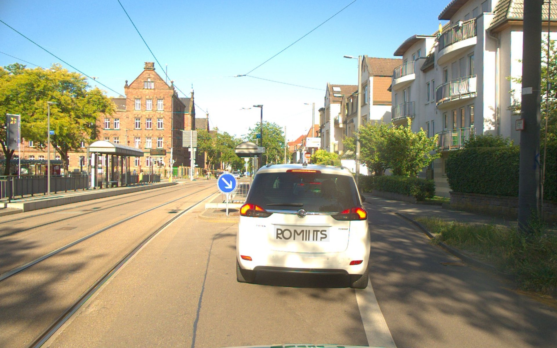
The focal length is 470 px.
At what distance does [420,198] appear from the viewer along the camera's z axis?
23.5 meters

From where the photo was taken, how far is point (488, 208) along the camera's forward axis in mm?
16364

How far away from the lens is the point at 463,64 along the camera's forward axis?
2762 cm

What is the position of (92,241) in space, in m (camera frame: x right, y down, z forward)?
(-4.20, 1.47, 10.31)

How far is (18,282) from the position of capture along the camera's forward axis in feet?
21.4

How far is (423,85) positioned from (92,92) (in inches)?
1551

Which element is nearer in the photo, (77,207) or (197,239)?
(197,239)

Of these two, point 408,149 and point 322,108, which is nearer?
point 408,149

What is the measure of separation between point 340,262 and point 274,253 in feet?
2.67

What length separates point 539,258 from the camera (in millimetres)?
6622

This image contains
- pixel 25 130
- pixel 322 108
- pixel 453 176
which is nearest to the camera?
pixel 453 176

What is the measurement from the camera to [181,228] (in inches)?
502

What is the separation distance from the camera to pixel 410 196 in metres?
24.3

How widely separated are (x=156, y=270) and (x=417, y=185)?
18.5 metres

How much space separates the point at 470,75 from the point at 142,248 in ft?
74.4

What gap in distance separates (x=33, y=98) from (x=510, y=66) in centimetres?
4932

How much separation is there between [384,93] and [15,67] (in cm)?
4421

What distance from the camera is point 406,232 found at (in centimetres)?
1281

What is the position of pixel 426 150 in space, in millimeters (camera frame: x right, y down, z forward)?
(8563, -1172, 27935)

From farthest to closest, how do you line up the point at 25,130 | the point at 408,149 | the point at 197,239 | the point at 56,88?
the point at 56,88 → the point at 25,130 → the point at 408,149 → the point at 197,239

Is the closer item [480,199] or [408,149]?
[480,199]

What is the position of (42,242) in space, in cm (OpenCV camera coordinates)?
(-516, 146, 1006)

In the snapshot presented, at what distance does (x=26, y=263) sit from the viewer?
7.83m
